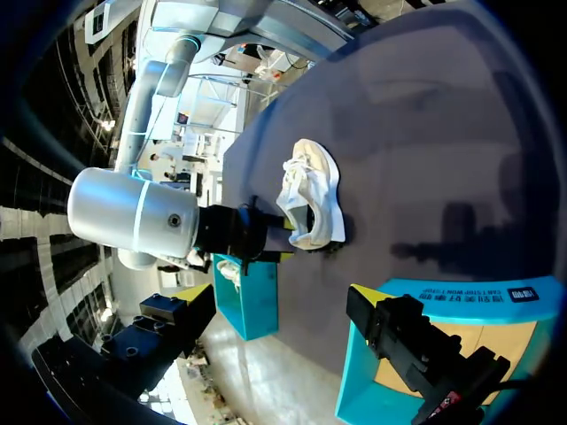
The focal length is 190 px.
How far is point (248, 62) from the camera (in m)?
2.237
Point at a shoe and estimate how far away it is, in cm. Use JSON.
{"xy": [310, 189], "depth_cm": 39.0}
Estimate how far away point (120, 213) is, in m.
0.155
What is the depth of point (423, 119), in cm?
24.2
